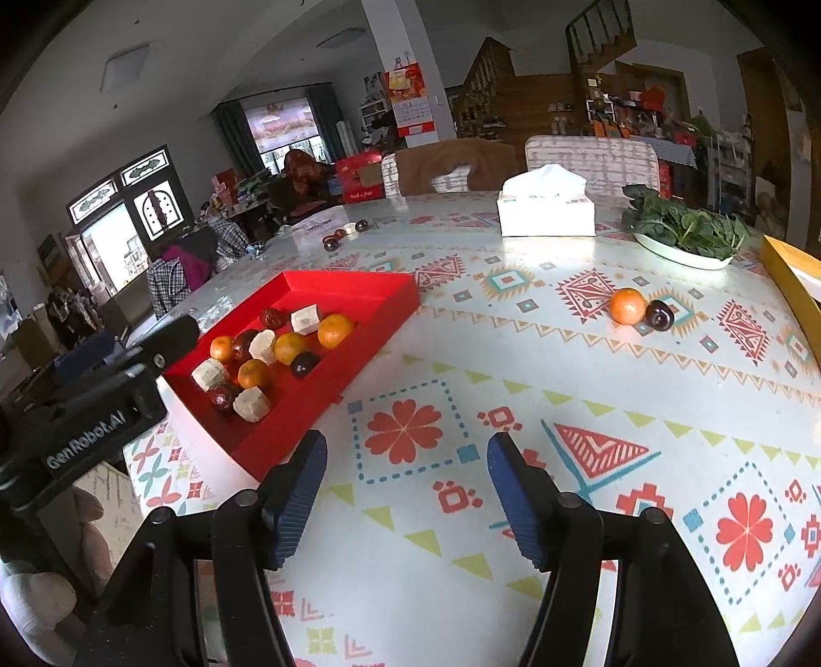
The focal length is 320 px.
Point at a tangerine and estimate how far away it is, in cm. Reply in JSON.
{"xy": [334, 327], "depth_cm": 27.8}
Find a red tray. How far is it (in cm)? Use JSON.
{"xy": [386, 311], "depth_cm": 28.5}
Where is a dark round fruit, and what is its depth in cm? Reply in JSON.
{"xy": [660, 318], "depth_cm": 20.0}
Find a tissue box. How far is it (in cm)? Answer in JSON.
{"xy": [523, 216], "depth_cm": 38.4}
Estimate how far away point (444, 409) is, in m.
0.217
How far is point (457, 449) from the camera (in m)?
0.189
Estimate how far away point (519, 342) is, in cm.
24.8
